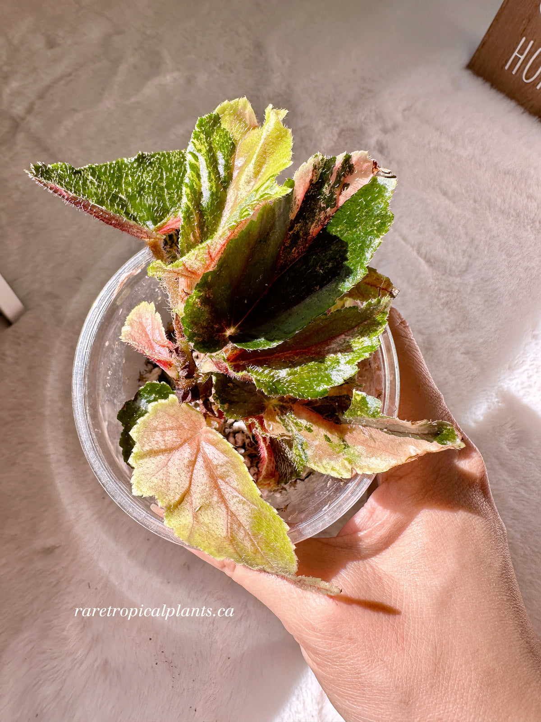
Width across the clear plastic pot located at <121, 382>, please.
0.102 m.
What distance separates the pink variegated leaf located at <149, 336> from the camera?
0.214 m.
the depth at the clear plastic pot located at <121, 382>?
0.282 m.
